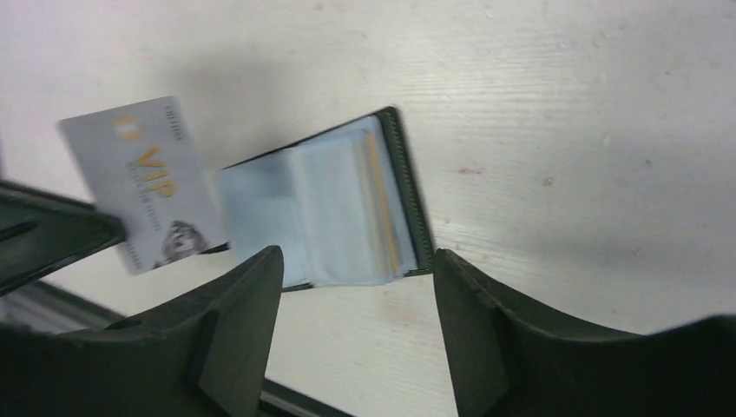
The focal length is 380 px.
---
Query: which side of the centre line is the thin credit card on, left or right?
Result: left
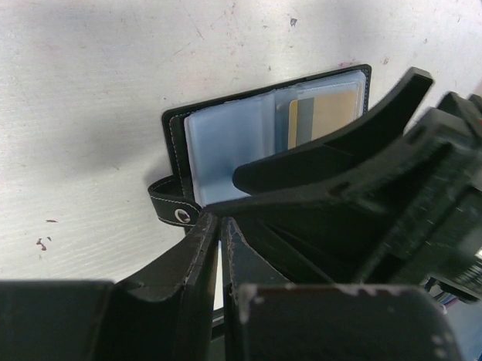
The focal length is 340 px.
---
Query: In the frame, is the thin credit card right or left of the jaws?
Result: right
